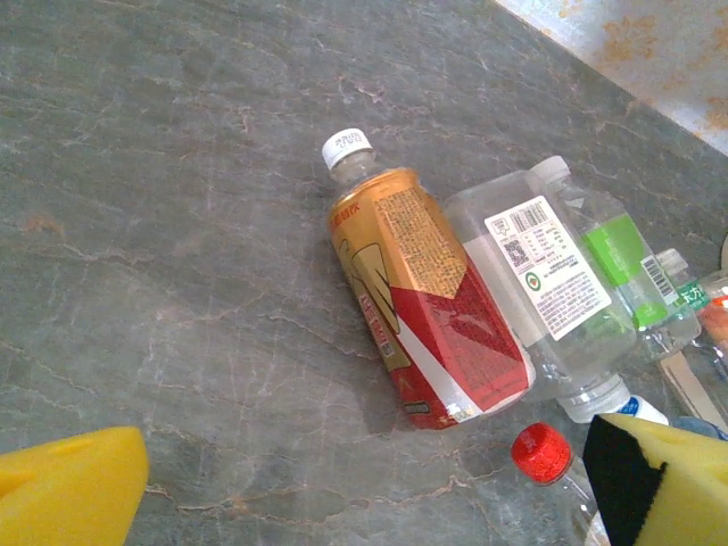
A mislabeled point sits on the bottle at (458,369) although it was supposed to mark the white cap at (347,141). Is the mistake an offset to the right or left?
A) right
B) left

A) right

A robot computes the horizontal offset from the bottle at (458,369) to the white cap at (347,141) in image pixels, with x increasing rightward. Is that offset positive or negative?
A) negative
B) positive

A) negative

